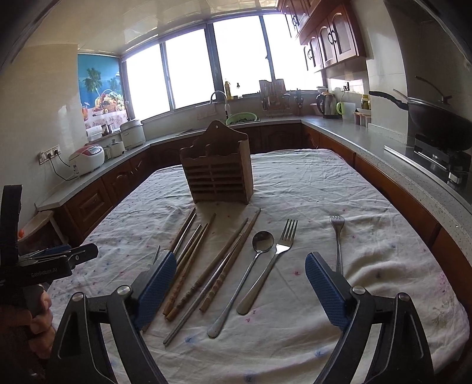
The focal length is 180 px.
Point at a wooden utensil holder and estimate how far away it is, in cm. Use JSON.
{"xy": [218, 174], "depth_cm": 38.9}
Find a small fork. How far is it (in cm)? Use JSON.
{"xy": [338, 239], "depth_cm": 25.8}
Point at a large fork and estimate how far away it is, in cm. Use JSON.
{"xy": [271, 263], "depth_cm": 24.9}
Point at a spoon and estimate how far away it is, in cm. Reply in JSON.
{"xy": [245, 278], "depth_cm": 23.4}
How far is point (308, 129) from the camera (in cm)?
119.4
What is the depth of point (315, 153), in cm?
62.9
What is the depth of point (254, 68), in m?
1.742
